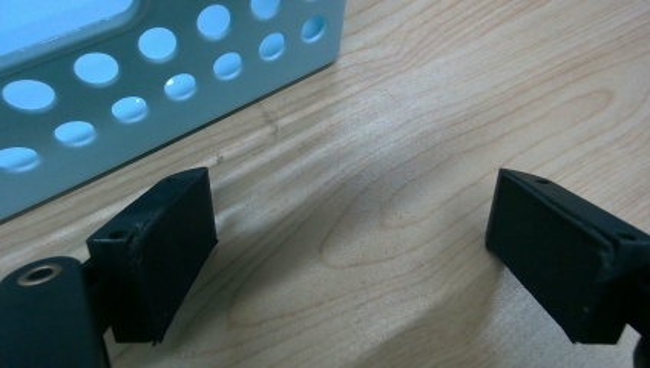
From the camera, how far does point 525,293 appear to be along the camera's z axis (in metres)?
0.094

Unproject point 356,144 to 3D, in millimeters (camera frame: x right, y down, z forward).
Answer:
(11, -14, 115)

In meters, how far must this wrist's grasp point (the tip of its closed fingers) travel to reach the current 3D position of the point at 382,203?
0.011

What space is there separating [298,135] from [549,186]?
0.075 metres

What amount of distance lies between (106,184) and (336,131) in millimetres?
78

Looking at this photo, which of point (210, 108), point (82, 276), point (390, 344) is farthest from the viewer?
point (210, 108)

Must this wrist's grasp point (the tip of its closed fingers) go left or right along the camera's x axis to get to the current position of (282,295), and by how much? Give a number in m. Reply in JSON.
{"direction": "left", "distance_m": 0.022}

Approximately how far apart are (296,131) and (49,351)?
88mm

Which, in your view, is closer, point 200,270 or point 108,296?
point 108,296

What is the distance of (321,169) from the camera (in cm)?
11.0

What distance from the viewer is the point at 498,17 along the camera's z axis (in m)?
0.143

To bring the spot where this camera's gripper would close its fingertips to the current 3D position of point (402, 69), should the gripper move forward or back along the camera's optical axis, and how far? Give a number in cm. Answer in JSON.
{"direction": "forward", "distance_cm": 1.8}

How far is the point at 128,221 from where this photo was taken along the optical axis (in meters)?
0.064

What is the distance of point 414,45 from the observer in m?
0.135

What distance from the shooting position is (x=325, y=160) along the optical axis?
0.367 ft

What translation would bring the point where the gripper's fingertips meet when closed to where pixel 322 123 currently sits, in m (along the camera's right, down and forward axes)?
(-0.011, -0.024, 0.007)

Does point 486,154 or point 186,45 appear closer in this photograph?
point 186,45

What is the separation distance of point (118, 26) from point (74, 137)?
0.039m

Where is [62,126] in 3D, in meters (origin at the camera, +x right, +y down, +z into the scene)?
(-0.076, -0.017, 0.095)

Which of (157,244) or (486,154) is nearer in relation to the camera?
(157,244)

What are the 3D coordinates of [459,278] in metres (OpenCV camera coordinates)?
(0.039, 0.027, 0.096)

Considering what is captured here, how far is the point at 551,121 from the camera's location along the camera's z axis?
0.119 meters

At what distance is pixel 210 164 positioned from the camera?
0.112 metres

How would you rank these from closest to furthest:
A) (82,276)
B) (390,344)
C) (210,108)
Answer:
(82,276) → (390,344) → (210,108)

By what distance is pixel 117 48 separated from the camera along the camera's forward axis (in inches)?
3.18

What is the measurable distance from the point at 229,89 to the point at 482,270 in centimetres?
9.8

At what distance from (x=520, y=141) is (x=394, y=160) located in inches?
1.78
